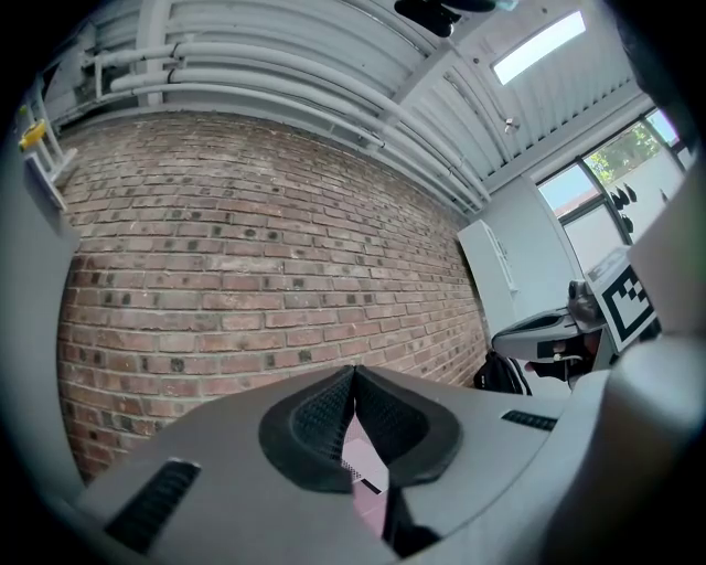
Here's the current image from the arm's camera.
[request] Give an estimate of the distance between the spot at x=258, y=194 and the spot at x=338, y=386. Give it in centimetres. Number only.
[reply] 73.8
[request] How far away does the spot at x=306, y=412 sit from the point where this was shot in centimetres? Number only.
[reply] 6.2
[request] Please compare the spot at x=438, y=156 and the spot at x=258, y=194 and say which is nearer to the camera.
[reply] spot at x=258, y=194
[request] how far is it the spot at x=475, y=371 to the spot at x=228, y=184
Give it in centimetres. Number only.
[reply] 176.8
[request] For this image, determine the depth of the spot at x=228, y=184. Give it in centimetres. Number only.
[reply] 51.6
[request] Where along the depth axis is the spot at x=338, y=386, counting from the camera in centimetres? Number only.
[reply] 8.7
